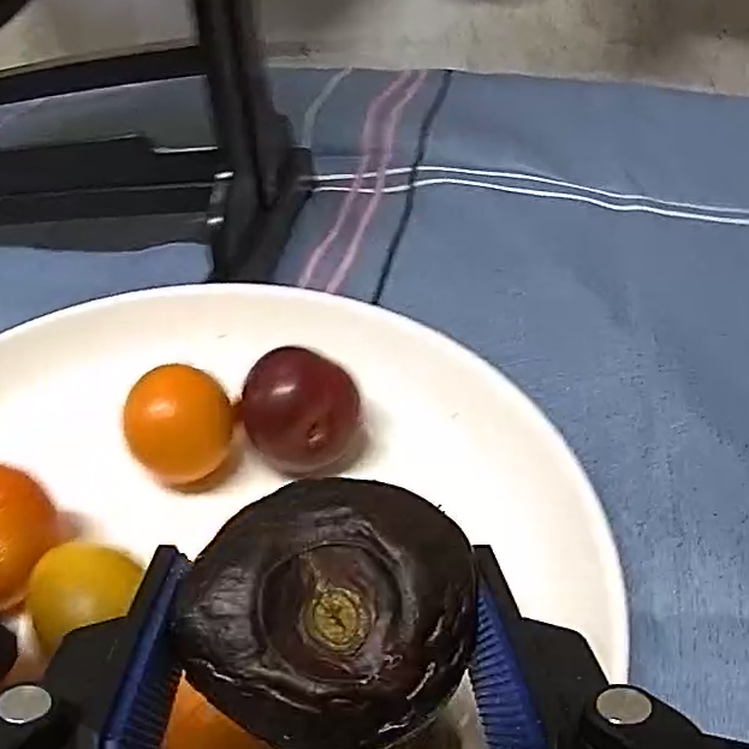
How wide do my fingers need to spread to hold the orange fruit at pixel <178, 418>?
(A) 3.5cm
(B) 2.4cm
(A)
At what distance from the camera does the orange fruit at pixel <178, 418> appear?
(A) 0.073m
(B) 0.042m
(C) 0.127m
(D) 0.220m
(D)
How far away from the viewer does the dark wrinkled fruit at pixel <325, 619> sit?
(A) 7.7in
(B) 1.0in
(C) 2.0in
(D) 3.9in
(D)
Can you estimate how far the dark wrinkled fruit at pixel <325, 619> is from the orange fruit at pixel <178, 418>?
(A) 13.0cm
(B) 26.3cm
(A)
